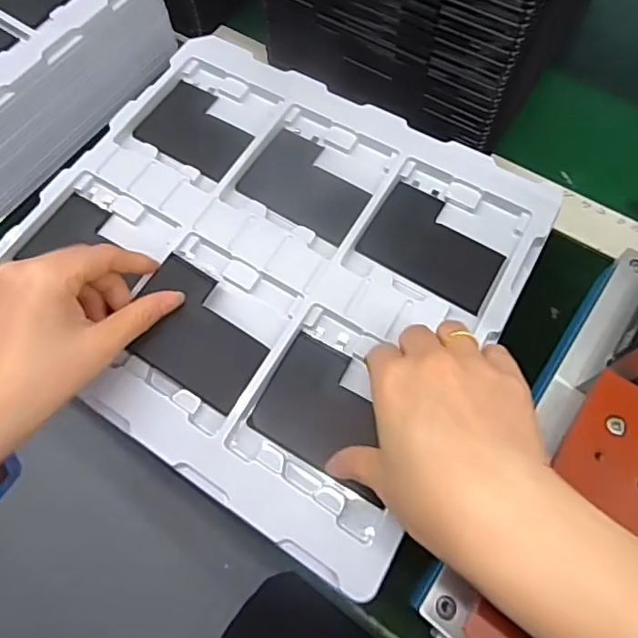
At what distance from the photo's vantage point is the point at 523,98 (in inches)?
18.70

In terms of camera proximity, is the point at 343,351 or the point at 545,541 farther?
the point at 343,351

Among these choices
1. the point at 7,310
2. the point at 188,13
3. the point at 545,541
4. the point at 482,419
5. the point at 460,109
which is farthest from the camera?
the point at 188,13

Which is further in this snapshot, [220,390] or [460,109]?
[460,109]

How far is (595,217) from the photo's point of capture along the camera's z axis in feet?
1.433

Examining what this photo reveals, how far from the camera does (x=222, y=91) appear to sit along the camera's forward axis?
0.425 m

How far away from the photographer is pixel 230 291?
36.6 centimetres

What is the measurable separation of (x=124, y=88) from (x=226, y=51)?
11.4 cm

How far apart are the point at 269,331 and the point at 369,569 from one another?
0.449ft

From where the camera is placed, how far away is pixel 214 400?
0.343m

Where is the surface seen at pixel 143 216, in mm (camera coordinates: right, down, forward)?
(-125, -74, 388)

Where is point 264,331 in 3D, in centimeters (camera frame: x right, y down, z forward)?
(-3.4, 0.6, 35.4)

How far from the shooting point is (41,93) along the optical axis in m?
0.404

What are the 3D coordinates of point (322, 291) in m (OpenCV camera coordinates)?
(0.002, -0.019, 0.359)

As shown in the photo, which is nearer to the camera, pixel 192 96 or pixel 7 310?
pixel 7 310

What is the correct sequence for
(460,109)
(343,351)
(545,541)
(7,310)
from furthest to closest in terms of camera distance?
(460,109) > (343,351) > (7,310) > (545,541)

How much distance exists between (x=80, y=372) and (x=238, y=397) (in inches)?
3.52

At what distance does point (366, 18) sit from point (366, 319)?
8.63 inches

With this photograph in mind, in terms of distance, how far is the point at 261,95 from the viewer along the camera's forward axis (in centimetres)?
42.1

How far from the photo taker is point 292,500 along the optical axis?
326 mm

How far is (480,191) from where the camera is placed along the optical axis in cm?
38.3

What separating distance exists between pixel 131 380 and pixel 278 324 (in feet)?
0.309

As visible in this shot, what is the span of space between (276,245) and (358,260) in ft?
0.182
